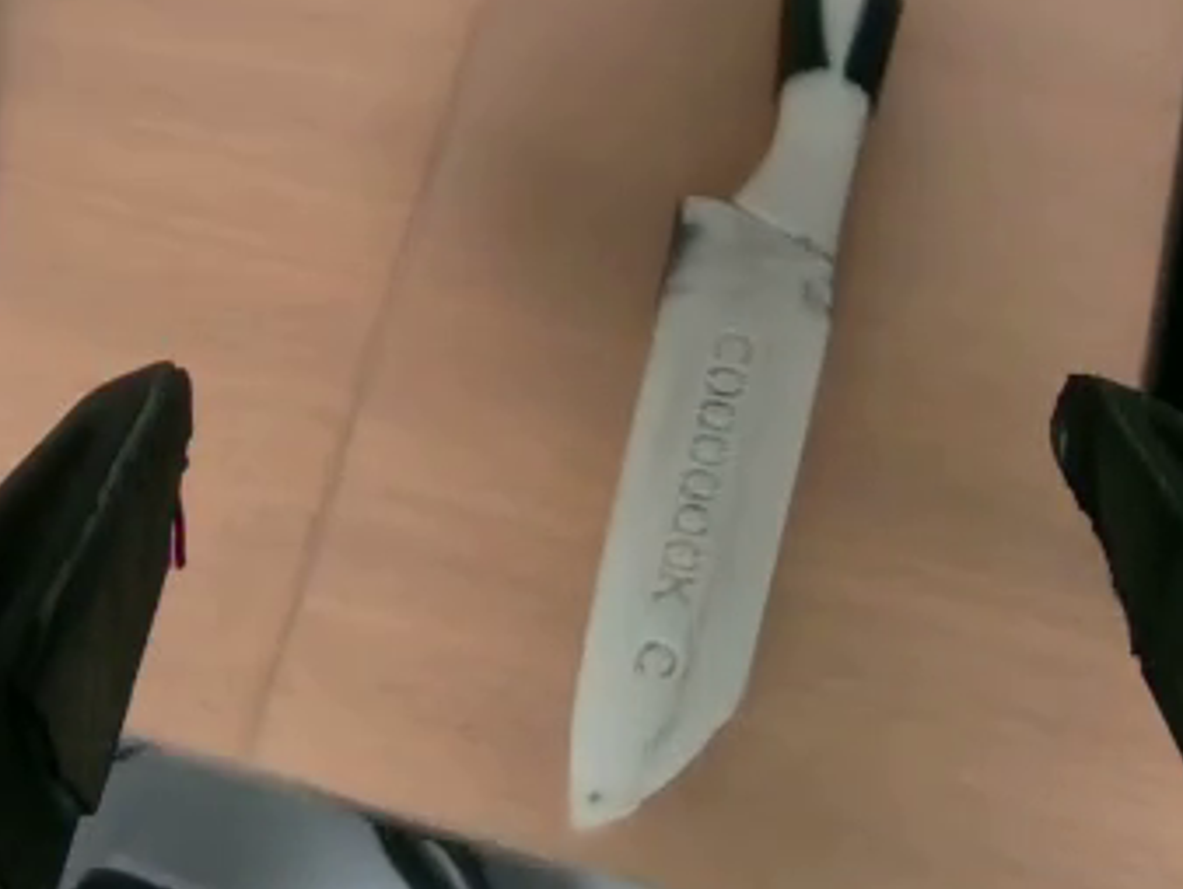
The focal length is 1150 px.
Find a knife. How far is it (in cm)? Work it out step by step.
Position in the image: (747, 470)
Endpoints: (660, 314), (823, 352)
Apparent size = √((823 − 660)² + (352 − 314)²) = 167 px
Actual size ≈ 4.3 cm
Distance from the camera = focal length × actual size / apparent size = 1150 × 4.3 / 167 = 29.6 cm
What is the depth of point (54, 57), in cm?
35.6
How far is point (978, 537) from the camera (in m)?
0.295
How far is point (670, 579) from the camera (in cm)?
28.6
